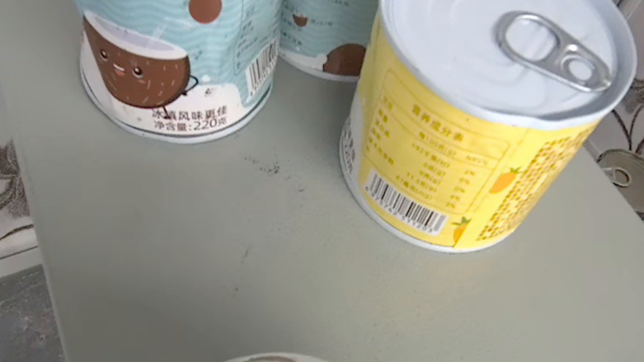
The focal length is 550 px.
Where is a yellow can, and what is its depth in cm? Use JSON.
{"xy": [500, 63], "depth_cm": 15.4}
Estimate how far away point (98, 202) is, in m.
0.187
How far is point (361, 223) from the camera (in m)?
0.196
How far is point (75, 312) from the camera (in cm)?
16.8
